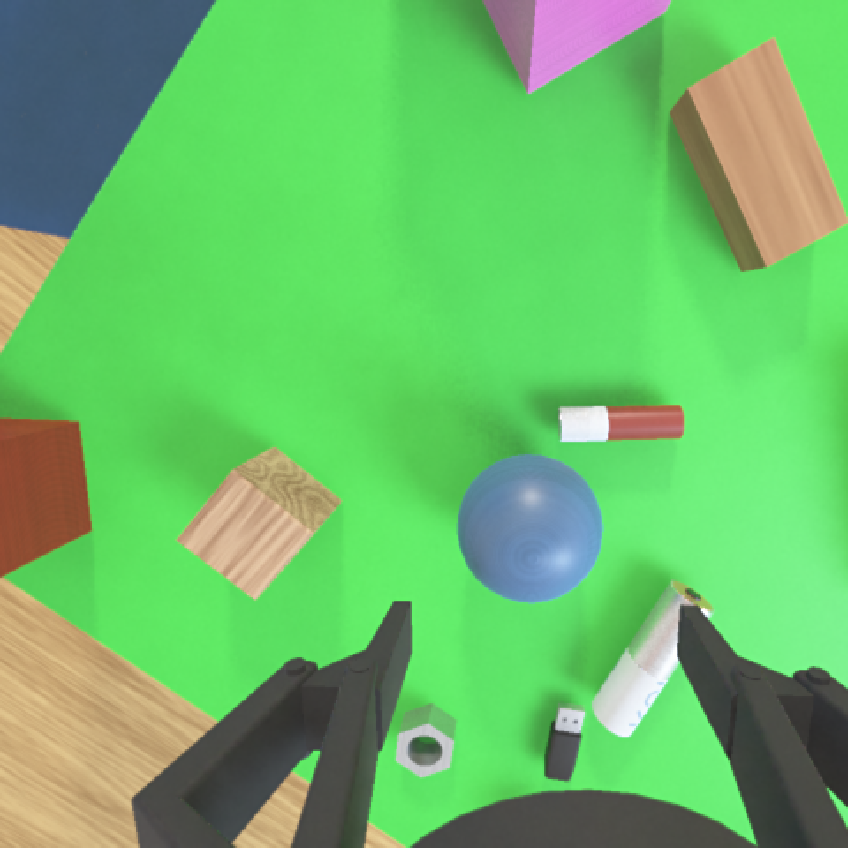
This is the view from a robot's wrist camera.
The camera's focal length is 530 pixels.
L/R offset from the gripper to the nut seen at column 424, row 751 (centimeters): 5 left
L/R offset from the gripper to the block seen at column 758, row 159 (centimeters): 8 right
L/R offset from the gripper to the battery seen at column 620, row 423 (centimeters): 3 right
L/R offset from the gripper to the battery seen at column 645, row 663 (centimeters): 5 right
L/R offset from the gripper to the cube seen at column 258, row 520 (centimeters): 10 left
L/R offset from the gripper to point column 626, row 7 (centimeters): 3 right
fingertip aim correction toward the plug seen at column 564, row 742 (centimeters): 2 right and 11 down
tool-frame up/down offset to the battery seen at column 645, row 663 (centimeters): 6 down
